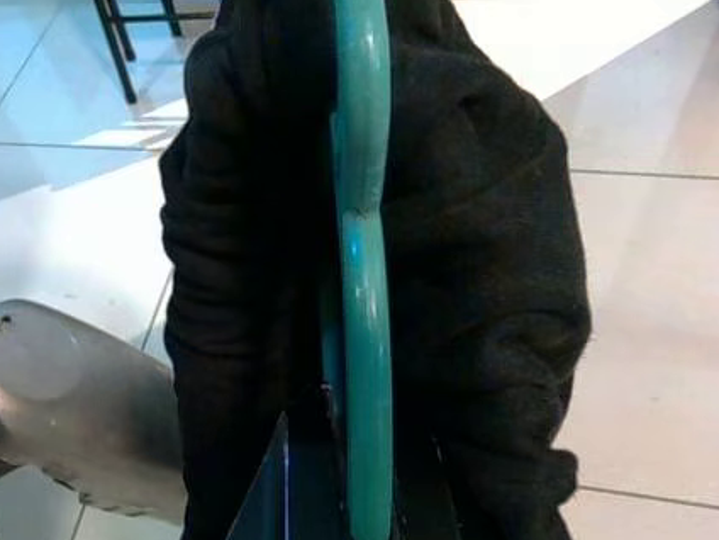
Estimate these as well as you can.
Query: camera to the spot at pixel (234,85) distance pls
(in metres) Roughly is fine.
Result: The range from the camera to the spot at pixel (234,85) is 0.10 m.
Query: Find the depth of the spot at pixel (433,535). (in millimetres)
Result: The spot at pixel (433,535) lies at roughly 69 mm from the camera.
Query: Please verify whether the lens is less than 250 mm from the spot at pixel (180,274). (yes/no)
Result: Yes
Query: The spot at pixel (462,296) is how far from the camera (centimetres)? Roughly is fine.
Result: The camera sees the spot at pixel (462,296) at a depth of 9 cm.
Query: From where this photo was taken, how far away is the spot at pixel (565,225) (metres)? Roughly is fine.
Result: The estimated depth of the spot at pixel (565,225) from the camera is 0.10 m.
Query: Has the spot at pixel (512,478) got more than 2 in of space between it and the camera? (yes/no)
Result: Yes
